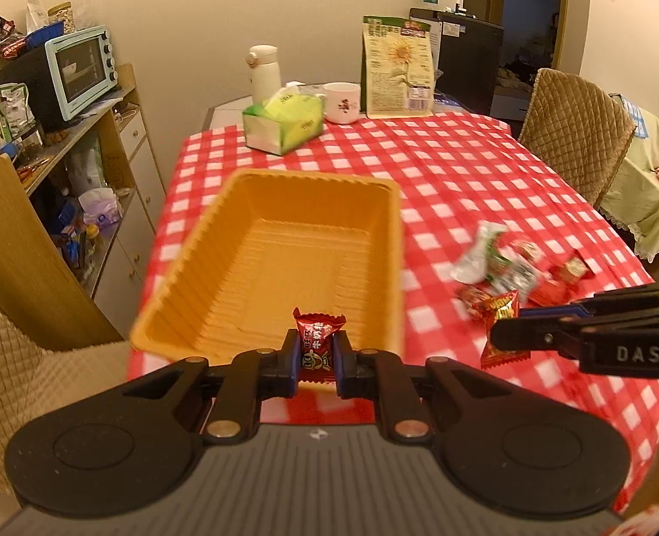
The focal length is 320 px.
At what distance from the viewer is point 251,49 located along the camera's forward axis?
1.791 feet

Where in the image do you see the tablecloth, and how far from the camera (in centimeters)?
(477, 159), 57.8 centimeters

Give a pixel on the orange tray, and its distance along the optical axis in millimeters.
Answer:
(395, 262), 284 millimeters

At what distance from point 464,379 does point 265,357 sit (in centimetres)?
6.4

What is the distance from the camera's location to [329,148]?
0.574m

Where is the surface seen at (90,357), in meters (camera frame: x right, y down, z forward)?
(-0.566, 0.220, 0.588)

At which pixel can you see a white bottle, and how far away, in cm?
(264, 72), 57.5 cm

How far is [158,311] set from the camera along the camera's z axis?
24.7 cm

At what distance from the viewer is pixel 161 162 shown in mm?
1338

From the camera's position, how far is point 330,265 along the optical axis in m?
0.369

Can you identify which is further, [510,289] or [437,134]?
[437,134]

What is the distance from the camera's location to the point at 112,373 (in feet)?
1.867

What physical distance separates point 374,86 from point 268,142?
313mm

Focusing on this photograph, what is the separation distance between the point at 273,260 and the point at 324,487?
338 mm

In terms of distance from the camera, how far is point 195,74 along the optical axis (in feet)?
3.567

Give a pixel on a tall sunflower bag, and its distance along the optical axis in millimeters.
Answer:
(398,68), 652 millimeters

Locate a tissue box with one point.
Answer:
[284, 122]

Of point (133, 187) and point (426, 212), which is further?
point (133, 187)

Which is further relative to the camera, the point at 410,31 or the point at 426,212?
the point at 410,31

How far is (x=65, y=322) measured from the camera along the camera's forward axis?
684mm

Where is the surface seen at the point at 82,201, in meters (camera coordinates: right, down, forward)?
(-0.830, -0.220, 0.829)

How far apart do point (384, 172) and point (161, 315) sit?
41.2cm

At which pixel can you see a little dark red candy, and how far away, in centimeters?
(317, 344), 14.2 centimeters
